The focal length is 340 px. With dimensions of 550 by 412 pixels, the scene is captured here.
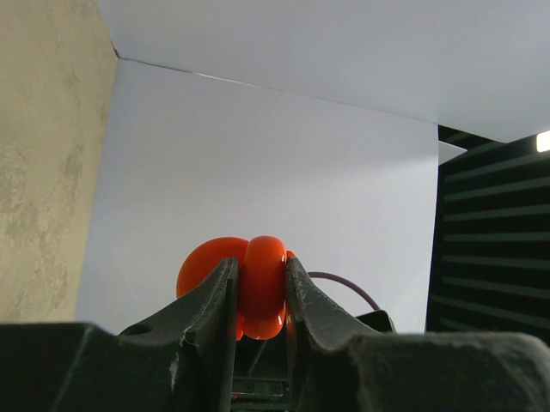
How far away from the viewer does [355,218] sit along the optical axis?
3.026ft

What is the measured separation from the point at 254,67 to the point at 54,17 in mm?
442

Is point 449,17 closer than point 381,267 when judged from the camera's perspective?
Yes

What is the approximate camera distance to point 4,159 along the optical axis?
14.49 inches

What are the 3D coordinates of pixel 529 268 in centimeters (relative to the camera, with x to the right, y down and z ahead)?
(150.1, 35.6, 198.0)

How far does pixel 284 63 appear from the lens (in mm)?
782

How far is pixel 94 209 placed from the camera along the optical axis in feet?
2.387

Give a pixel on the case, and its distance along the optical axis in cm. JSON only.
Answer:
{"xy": [261, 287], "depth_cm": 13.6}

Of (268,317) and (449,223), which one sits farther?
(449,223)

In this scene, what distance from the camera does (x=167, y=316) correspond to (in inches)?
3.17

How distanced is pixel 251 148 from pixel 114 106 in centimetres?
33.5

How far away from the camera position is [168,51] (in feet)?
2.500

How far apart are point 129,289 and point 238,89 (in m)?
0.558

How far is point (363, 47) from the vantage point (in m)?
0.703

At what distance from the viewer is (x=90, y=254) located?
71.7cm

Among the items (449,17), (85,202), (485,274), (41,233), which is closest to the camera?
(41,233)

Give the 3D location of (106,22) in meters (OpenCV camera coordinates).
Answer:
(-0.354, -0.380, 0.674)

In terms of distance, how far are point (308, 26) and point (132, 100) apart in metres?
0.441
